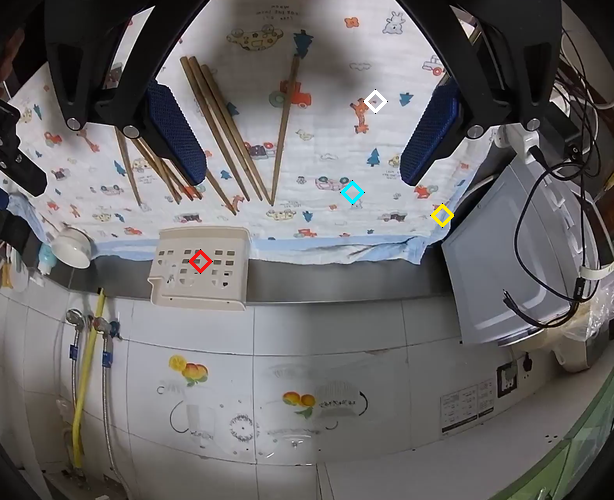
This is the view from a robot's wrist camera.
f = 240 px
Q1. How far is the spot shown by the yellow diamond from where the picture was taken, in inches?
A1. 16.3 in

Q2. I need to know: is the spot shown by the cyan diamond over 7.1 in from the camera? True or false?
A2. true

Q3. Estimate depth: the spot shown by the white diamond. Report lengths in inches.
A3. 8.8 in

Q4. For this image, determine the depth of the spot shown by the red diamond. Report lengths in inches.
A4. 15.6 in

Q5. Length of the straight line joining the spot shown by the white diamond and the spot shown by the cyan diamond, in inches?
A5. 6.3 in

